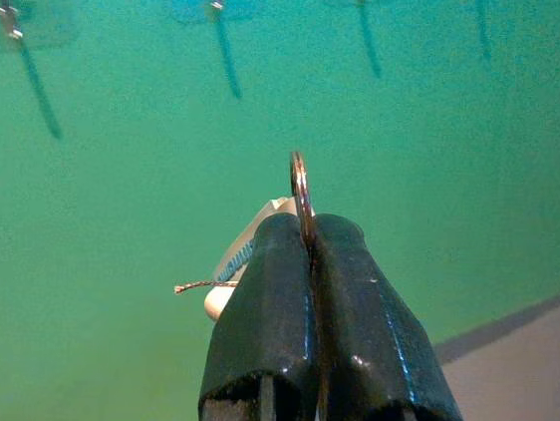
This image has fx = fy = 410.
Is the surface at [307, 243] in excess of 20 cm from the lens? no
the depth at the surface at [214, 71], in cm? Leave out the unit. 24.5
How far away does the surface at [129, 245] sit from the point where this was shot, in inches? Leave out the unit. 10.1
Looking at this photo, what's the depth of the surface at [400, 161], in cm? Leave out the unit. 31.2
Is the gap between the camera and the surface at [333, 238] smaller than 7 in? yes
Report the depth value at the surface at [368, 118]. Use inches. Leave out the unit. 11.5
